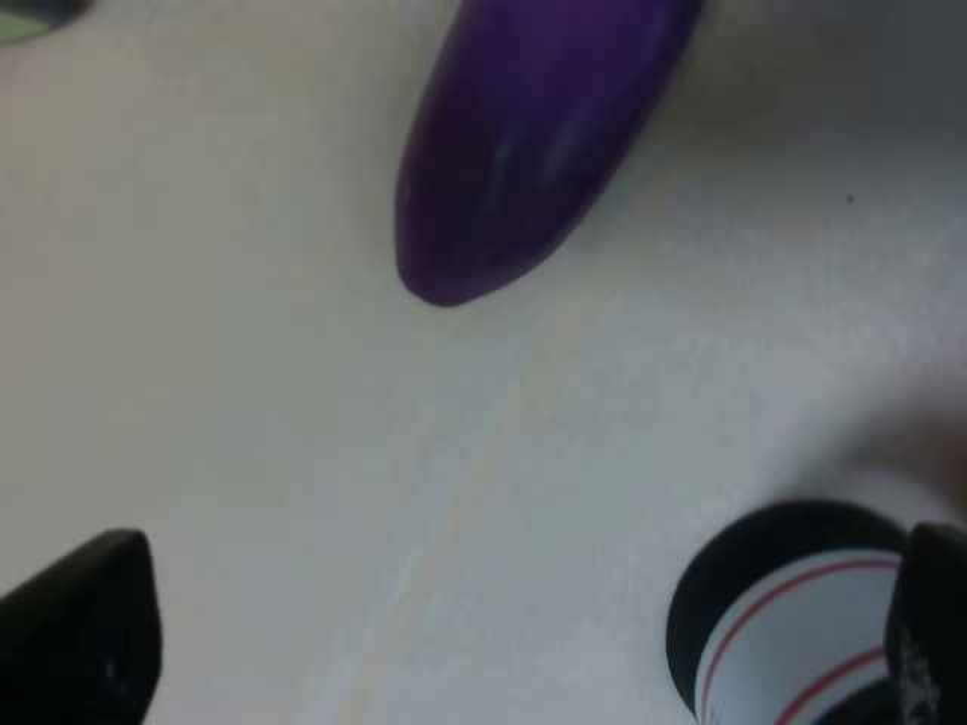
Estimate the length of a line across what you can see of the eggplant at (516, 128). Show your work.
Real span: about 5.1 cm
Endpoints: (427, 88), (614, 174)
Span in pixels = sqrt((614 - 427)^2 + (174 - 88)^2) = 206 px
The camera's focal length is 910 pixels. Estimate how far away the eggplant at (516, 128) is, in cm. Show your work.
Depth = focal length * real span / span in pixels = 910 * 5.1 / 206 = 22.5 cm
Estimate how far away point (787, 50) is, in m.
0.241
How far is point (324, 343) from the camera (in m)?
0.248
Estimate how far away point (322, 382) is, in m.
0.250
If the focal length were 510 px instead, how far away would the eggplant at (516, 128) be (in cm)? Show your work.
Depth = focal length * real span / span in pixels = 510 * 5.1 / 206 = 12.6 cm
